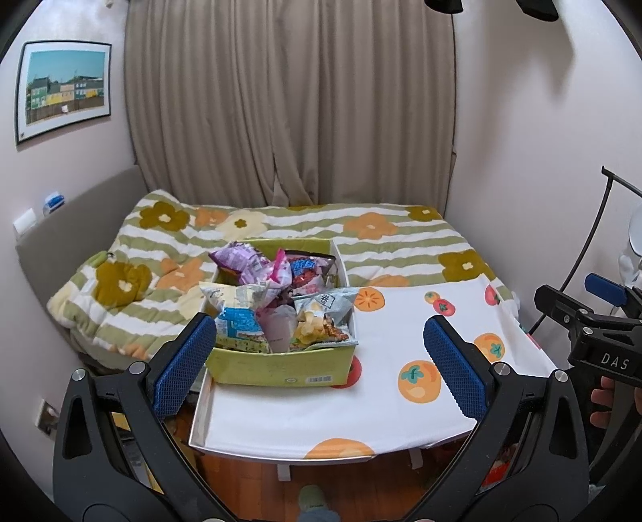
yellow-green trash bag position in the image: Not visible.
distance camera to the spot at pixel [241, 123]: 49.4 in.
grey chip bag position in the image: [321, 321]
depth of the snack packets located at [277, 297]: 16.5 in.
lens-to-spot at pixel [198, 125] distance: 49.8 in.
pixel of the blue-and-white bag: [237, 317]
viewer distance to the yellow-green cardboard box: 13.1 in.
